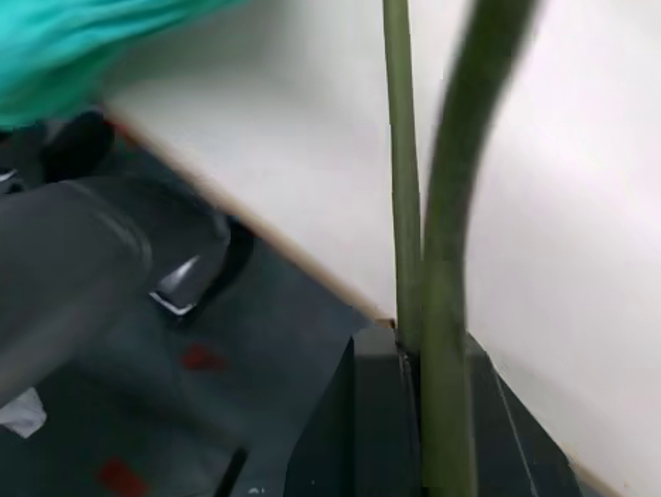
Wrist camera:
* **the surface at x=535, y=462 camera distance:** 6 cm
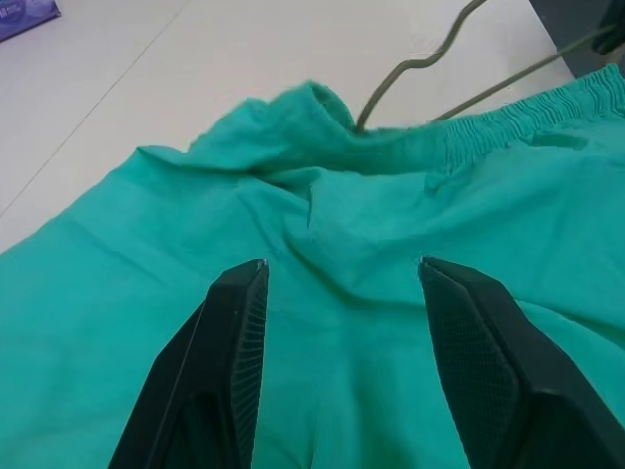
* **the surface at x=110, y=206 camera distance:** 22 cm
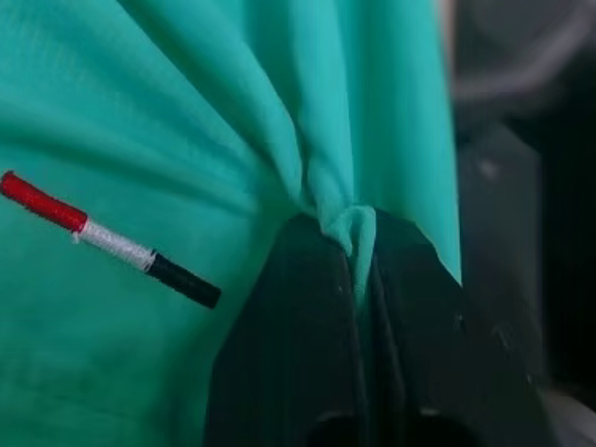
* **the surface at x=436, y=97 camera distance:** 10 cm
